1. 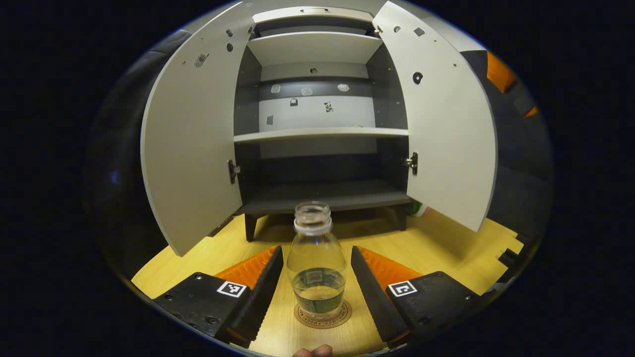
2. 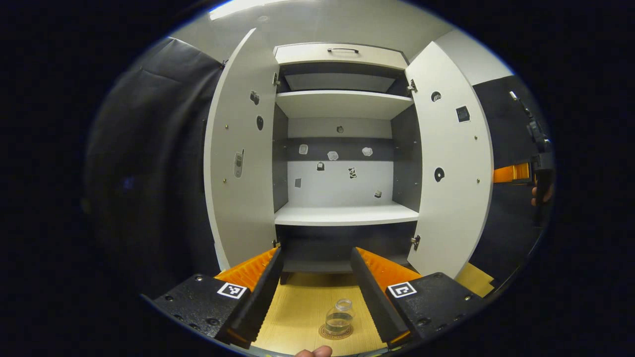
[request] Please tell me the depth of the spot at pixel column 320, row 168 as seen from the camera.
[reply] 703 mm.
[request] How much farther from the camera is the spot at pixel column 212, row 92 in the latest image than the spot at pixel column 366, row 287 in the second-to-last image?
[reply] 512 mm.
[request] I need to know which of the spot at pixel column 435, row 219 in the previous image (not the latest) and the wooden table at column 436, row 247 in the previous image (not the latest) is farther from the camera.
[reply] The spot at pixel column 435, row 219 in the previous image (not the latest).
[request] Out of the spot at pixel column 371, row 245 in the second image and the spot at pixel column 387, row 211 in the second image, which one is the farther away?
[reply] The spot at pixel column 371, row 245 in the second image.
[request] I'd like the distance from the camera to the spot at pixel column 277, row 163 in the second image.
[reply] 554 mm.
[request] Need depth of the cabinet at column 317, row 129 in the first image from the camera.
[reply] 348 mm.
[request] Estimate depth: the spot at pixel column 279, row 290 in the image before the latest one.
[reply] 243 mm.
